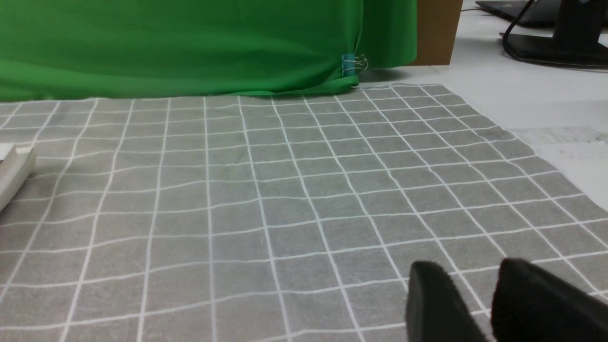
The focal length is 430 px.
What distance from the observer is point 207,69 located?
0.577 metres

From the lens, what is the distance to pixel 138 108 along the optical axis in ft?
1.750

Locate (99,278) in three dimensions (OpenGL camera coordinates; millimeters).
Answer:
(-144, -72, -303)

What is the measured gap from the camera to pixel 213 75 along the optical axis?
58.2cm

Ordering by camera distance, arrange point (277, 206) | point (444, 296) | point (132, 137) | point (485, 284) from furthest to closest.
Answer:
point (132, 137) > point (277, 206) > point (485, 284) > point (444, 296)

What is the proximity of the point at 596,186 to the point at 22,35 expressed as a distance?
668 mm

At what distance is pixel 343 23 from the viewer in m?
0.557

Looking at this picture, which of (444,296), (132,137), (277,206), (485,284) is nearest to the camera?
(444,296)

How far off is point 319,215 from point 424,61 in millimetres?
450

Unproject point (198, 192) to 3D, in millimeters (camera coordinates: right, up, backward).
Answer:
(-97, -16, -394)

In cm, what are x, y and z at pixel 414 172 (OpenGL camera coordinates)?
(11.3, 0.3, -43.9)

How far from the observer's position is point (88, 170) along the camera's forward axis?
41.4cm

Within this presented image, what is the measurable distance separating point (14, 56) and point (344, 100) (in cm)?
42.2

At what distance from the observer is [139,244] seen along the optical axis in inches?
13.12

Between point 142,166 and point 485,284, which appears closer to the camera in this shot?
point 485,284

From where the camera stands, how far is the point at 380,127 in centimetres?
52.1

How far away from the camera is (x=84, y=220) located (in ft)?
1.156

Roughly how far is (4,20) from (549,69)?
2.636ft

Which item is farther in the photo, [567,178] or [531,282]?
[567,178]

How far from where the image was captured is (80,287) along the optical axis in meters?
0.295

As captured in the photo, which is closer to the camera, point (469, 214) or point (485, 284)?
point (485, 284)

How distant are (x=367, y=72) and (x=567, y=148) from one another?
30.1 centimetres

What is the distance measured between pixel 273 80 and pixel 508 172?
31.4cm
